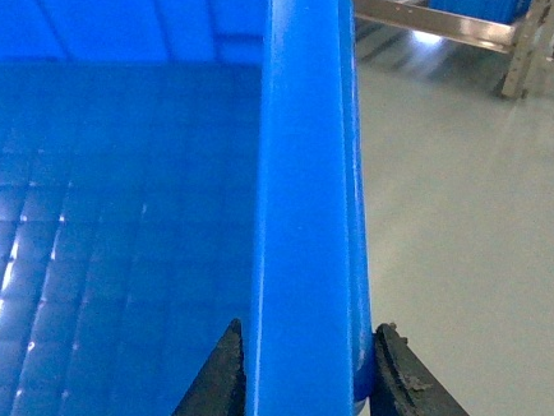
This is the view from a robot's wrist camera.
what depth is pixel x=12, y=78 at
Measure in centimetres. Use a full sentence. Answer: Along the camera's viewing axis, pixel x=12, y=78 is 30.0 centimetres out.
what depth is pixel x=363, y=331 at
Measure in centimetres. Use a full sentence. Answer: Along the camera's viewing axis, pixel x=363, y=331 is 8.5 centimetres out.
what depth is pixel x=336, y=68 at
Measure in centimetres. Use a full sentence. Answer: Along the camera's viewing axis, pixel x=336, y=68 is 10.1 centimetres out.
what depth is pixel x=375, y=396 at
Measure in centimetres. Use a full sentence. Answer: Along the camera's viewing axis, pixel x=375, y=396 is 8.0 centimetres out.
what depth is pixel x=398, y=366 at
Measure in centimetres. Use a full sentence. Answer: Along the camera's viewing axis, pixel x=398, y=366 is 8.1 centimetres out.
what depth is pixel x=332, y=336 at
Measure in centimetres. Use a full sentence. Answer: Along the camera's viewing axis, pixel x=332, y=336 is 7.9 centimetres out.
